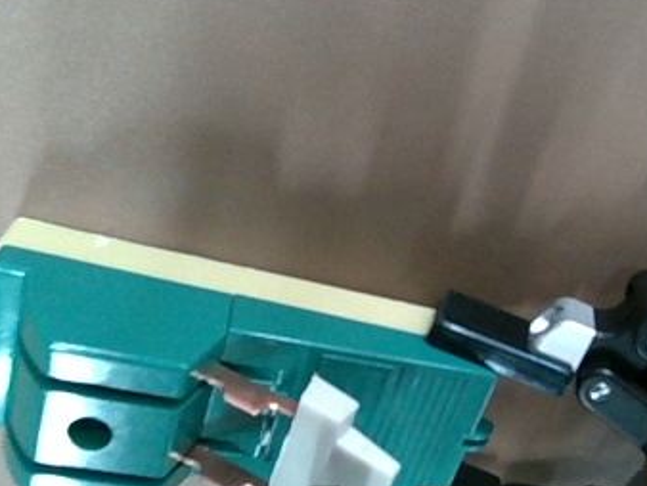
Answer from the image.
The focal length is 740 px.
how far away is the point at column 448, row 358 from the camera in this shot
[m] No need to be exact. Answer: 0.18 metres
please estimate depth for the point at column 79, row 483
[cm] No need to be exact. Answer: 16 centimetres
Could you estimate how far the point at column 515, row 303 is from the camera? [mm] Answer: 203 millimetres
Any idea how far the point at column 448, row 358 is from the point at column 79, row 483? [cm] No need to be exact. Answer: 9 centimetres
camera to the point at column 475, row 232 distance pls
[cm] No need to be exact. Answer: 19 centimetres
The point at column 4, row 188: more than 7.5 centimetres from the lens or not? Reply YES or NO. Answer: YES
